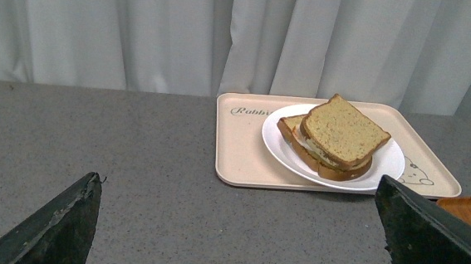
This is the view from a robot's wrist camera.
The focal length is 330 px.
- Where does the orange tray at (244, 162) sit, left or right, with respect to the gripper?
= right
- How far forward until the jaws are level with the orange tray at (244, 162)? Measure in cm. Digits only.
= 34.9
